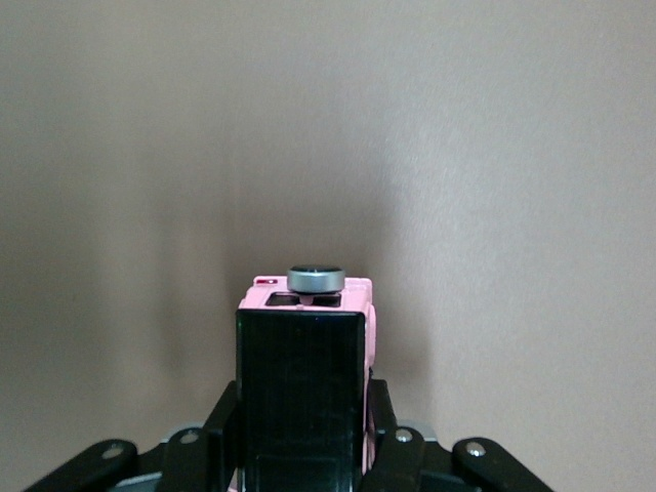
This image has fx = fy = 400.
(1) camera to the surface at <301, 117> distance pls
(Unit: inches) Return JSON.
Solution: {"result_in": 6.7}
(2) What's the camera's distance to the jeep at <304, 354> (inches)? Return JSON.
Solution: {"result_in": 4.8}
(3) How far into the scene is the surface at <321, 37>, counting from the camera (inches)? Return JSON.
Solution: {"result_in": 6.6}
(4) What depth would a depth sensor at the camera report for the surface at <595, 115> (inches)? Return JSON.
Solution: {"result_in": 6.4}
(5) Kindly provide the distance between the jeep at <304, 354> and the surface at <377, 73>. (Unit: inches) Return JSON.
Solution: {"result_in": 4.7}
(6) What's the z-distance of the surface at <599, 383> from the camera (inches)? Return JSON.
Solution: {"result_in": 6.7}
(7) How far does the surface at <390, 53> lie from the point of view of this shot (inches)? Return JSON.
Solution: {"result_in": 6.6}
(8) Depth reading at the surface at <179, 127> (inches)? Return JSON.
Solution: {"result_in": 6.9}
